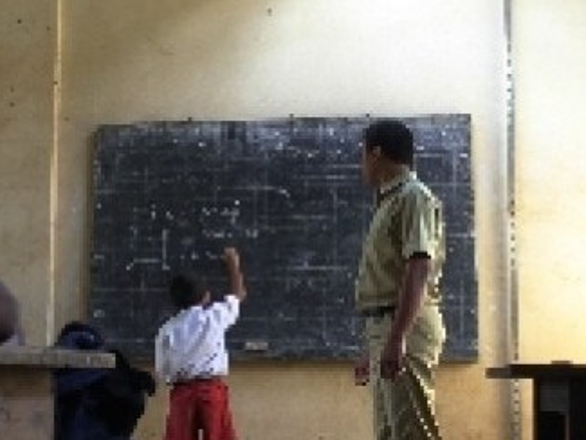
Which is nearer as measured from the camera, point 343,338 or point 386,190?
point 386,190

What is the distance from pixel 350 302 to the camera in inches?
243

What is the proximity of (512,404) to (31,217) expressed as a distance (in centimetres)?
264

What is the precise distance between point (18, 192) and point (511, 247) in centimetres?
256

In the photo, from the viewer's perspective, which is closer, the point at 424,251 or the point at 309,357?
the point at 424,251

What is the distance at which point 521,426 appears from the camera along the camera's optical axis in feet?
19.9

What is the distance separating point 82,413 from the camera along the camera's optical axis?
7.54 ft

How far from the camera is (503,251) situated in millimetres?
6222

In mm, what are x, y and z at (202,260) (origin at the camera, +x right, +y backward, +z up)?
(-461, -6272, -208)

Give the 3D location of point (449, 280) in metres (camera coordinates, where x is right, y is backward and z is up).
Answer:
(0.78, -6.18, -0.30)

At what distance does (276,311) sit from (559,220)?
1.49m

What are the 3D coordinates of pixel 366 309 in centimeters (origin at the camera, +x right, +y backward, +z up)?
(25, -425, -31)

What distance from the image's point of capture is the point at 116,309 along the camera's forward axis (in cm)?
631

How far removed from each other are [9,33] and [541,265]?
3042 millimetres

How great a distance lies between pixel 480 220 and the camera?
626 centimetres

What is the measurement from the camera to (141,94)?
21.5 feet

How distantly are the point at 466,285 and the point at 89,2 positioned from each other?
252 centimetres

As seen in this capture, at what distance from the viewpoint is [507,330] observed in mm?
6171

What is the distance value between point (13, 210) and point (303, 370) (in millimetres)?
1744

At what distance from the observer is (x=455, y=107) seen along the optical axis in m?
6.37

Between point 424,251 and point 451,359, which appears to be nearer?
point 424,251
